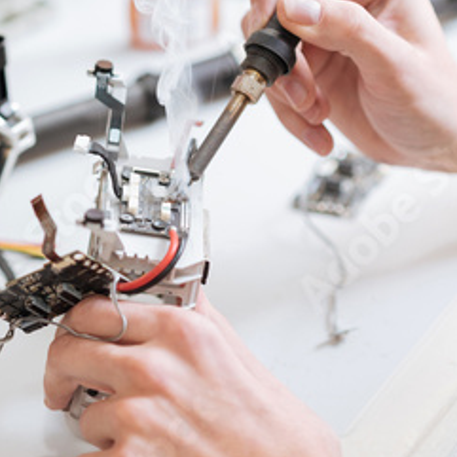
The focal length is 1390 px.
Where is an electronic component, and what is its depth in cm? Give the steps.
Position in the image: (143, 211)
Opposite edges: (93, 69), (182, 306)
Apparent size = √((182 - 93)² + (306 - 69)²) = 253 px
True size ≈ 11.7 cm
Distance from the camera = focal length × true size / apparent size = 1390 × 11.7 / 253 = 64.3 cm
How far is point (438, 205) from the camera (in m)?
0.83
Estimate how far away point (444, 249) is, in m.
0.79
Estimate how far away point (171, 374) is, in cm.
62.7
